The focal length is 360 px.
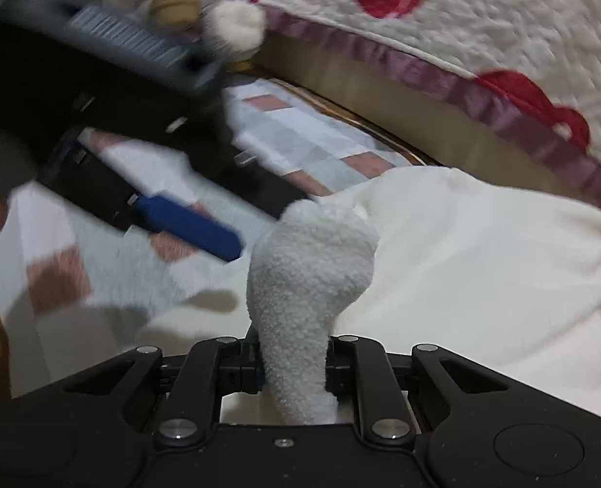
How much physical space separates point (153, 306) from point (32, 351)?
111 mm

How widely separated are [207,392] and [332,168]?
1.348ft

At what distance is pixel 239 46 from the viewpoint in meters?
0.571

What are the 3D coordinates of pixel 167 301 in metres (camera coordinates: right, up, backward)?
(-0.106, -0.047, -0.273)

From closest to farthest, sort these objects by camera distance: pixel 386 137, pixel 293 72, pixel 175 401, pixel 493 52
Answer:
pixel 175 401
pixel 493 52
pixel 386 137
pixel 293 72

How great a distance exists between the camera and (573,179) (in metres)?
0.344

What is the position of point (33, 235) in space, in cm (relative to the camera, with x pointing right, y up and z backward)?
(-27.9, 0.8, -30.0)

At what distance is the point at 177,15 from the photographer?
522 millimetres

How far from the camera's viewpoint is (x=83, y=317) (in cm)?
24.7

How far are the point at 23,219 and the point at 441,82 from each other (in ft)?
1.799

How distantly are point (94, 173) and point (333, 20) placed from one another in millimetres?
574

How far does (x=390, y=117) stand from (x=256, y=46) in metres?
0.280

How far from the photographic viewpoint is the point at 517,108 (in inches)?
14.32

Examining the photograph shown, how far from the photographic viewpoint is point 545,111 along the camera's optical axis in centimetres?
33.9

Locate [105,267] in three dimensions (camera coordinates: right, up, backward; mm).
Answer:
(-174, -22, -288)

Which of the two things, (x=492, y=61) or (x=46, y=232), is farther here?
(x=492, y=61)

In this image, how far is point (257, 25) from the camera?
574 millimetres

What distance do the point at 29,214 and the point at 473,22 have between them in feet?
1.949

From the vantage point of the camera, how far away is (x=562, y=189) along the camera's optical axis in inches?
14.34

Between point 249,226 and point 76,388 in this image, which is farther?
point 249,226

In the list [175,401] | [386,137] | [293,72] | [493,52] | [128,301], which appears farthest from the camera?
[293,72]

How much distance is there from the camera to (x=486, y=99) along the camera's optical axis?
40.1 centimetres
